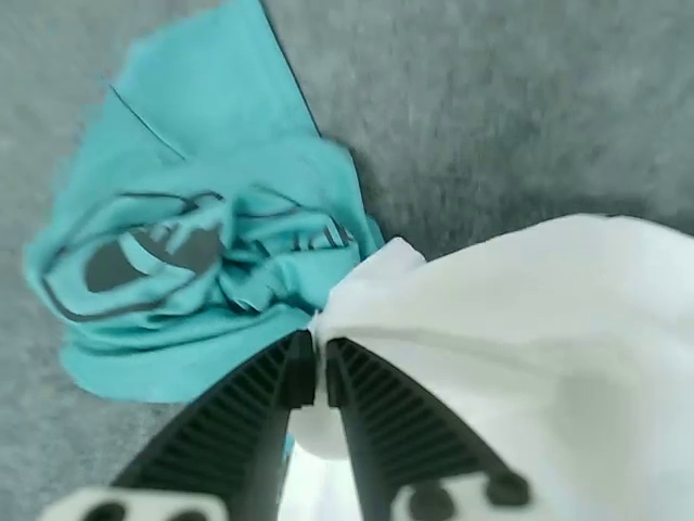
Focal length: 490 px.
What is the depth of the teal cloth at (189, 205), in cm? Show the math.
True size ~ 15.3 cm
Edges: (40, 294), (316, 130)
Size in pixels = sqrt((316 - 40)**2 + (294 - 130)**2) = 321 px
Depth = focal length * true size / size in pixels = 490 * 15.3 / 321 = 23.4 cm
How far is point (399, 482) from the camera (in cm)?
8.2
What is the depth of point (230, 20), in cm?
24.7
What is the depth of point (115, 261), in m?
0.231
